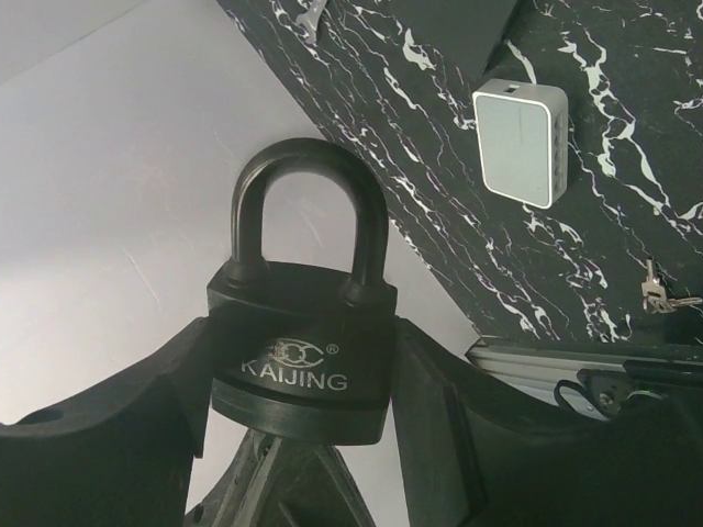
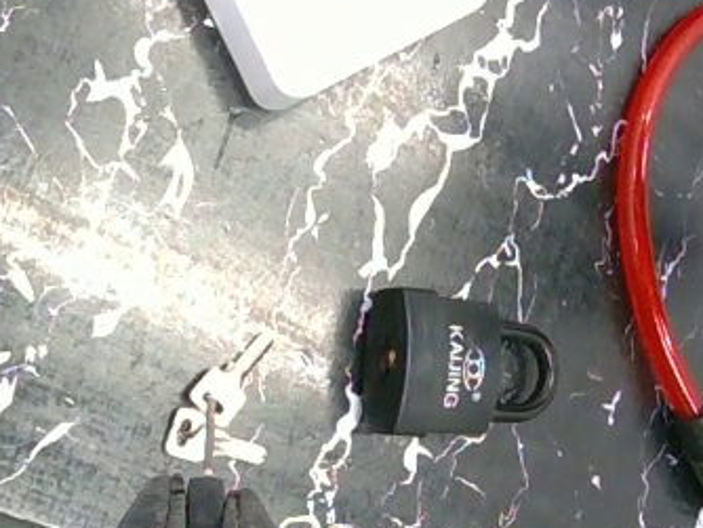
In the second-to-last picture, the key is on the right.
